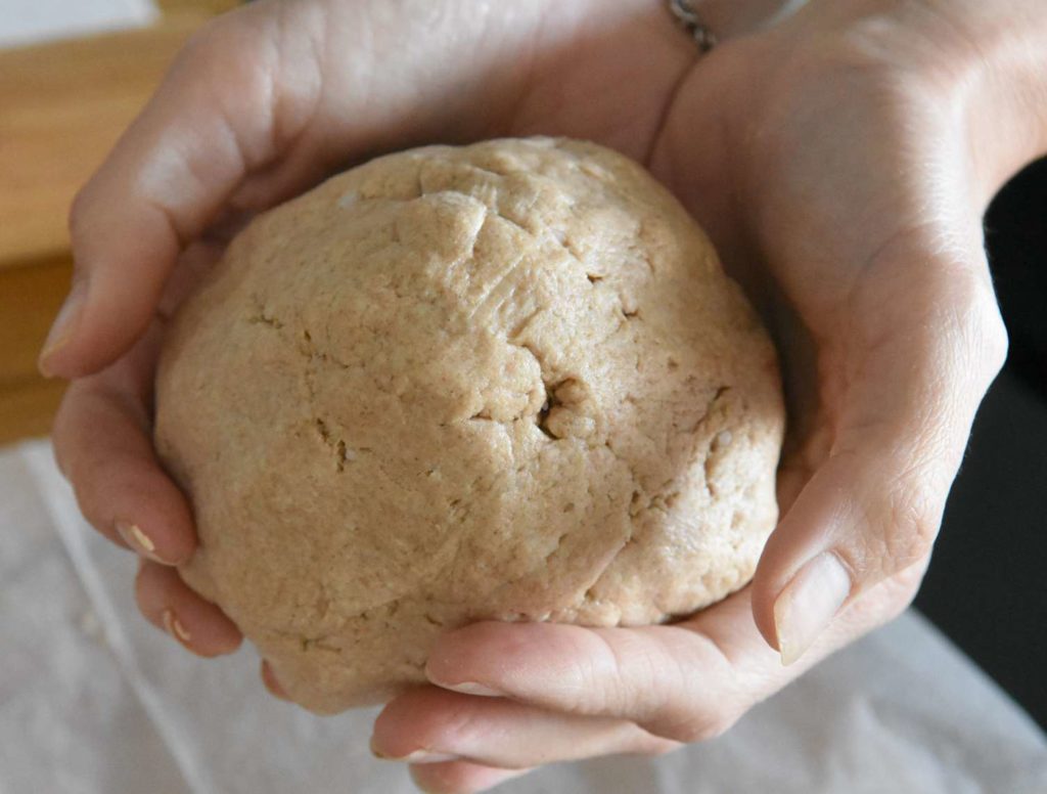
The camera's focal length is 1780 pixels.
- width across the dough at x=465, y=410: 12.0 cm
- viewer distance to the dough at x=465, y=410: 33.6 cm
